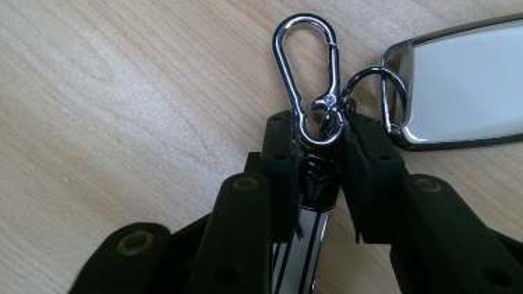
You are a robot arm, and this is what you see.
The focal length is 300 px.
1. Can you estimate how wide the carabiner seen at column 328, row 102 actually is? Reply in plain English.
Edge to edge, the carabiner seen at column 328, row 102 spans 0.7 in.
2. Compute the depth of the carabiner seen at column 328, row 102 in camera coordinates. Reply in plain English.
In camera coordinates, the carabiner seen at column 328, row 102 has a depth of 3.6 in.
